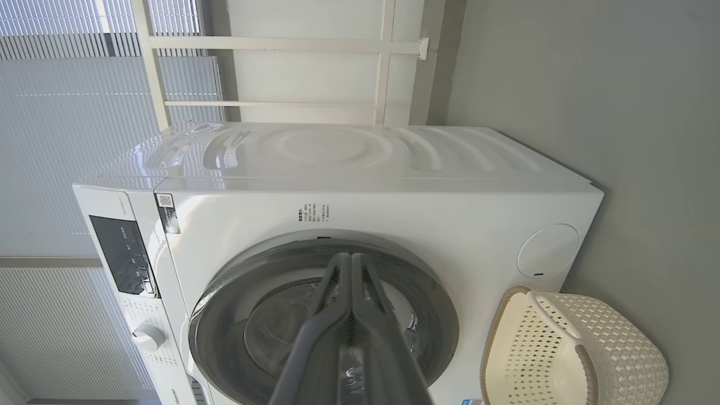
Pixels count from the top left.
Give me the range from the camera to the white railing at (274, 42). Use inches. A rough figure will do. 42
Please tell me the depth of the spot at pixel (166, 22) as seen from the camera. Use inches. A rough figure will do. 40
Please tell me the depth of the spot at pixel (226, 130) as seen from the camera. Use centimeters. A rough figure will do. 68
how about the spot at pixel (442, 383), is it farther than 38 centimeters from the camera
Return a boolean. True
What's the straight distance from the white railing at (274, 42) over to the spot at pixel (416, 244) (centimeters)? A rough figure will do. 90
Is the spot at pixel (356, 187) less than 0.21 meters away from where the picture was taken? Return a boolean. False
